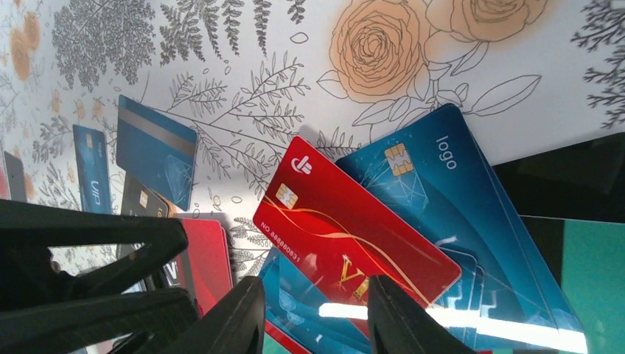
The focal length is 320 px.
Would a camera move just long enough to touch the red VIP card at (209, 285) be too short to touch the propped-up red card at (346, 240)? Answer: no
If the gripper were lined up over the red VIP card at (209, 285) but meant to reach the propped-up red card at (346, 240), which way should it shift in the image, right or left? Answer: right
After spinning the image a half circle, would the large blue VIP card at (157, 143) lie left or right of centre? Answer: right
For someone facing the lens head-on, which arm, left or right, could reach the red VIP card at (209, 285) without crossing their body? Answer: right
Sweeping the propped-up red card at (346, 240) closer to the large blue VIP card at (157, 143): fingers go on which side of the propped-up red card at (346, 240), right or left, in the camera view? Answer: right
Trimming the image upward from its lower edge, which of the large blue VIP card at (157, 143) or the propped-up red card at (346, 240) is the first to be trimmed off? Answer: the propped-up red card
